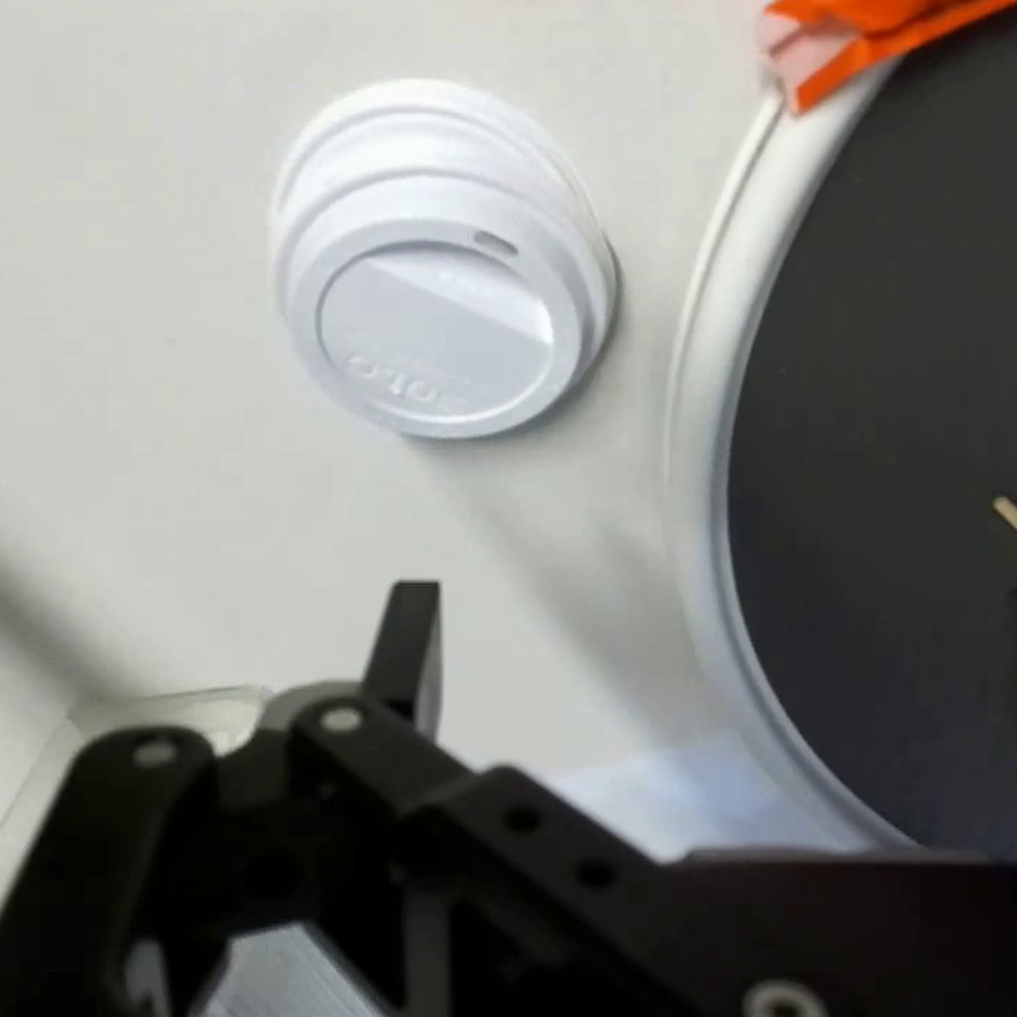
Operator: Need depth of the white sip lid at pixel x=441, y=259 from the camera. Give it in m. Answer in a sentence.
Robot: From the lens, the white sip lid at pixel x=441, y=259 is about 0.251 metres away.
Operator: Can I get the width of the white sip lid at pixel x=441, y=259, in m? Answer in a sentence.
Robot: The span of the white sip lid at pixel x=441, y=259 from edge to edge is 0.083 metres.
